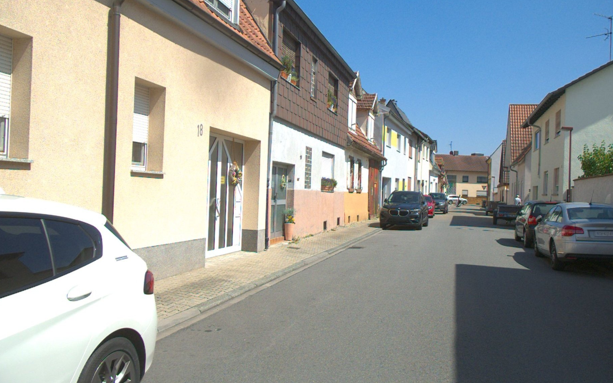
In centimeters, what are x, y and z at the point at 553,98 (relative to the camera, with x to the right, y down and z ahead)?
(1206, -435, 2634)

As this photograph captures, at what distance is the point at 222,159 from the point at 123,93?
4.18 metres

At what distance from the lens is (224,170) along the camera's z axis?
1179 cm

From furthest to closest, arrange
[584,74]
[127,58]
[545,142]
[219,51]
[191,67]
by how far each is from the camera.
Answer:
[545,142] > [584,74] > [219,51] > [191,67] > [127,58]

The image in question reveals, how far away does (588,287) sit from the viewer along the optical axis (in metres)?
9.66

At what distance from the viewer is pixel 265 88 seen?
1261cm

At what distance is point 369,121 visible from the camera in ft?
96.9

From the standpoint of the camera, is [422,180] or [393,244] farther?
[422,180]

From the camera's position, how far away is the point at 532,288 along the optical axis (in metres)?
9.13

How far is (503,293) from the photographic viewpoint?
859 cm

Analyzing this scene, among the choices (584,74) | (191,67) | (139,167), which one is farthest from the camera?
(584,74)

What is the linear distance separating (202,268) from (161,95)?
308cm

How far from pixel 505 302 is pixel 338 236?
1016 cm

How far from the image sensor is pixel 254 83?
471 inches

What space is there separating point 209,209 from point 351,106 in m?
15.2

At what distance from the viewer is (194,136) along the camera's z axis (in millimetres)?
9435

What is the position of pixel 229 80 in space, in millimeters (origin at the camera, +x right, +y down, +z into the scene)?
(-1524, -2083, 10730)

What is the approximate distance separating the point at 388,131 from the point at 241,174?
2354 cm

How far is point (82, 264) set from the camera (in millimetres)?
3191

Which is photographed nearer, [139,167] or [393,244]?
[139,167]

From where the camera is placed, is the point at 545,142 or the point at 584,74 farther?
the point at 545,142

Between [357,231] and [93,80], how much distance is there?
14390 millimetres

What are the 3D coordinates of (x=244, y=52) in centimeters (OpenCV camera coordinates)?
(-124, -266, 1090)
